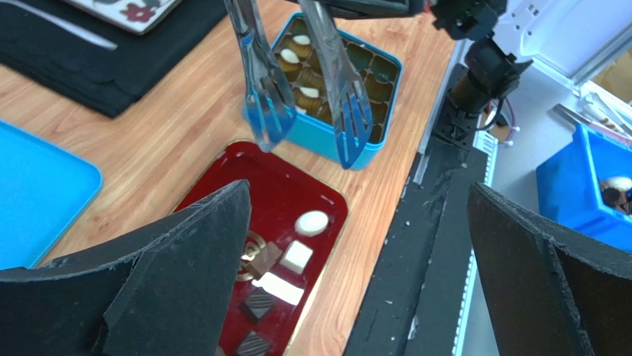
Q: if the hand moves 52 centimetres straight ahead, does it still fall short of the blue compartment box at x=310, y=134
A: nope
Q: if the hand moves 8 centimetres straight ahead, does it still fall short of the red tray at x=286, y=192
A: yep
Q: if the hand moves 60 centimetres straight ahead, does it still fall short of the black cloth at x=104, y=77
A: nope
Q: Tell me whether the blue compartment box at x=310, y=134 is left or right of the end effector.
A: left
Q: Left or right: where is the red tray relative to the jaws?
A: left
Q: The black cloth at x=104, y=77 sideways from the fingers: how far (centimeters)?
A: left: 29.5 centimetres
